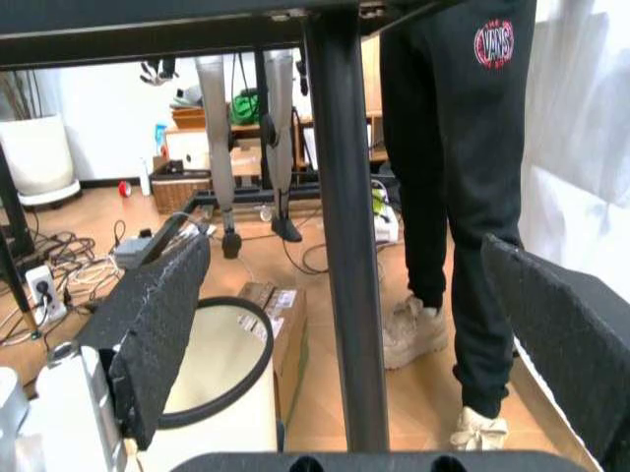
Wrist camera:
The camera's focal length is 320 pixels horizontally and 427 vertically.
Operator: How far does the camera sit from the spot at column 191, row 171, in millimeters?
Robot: Approximately 2147 mm.
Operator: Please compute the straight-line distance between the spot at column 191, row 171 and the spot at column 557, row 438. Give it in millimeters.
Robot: The distance is about 2101 mm.
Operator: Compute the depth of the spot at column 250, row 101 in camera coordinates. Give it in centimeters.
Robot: I'd say 222.6 cm.
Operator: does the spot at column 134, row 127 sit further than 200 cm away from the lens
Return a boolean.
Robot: true
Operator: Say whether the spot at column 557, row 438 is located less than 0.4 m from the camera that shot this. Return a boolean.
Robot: false
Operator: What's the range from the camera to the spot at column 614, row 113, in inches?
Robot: About 29.2 in.
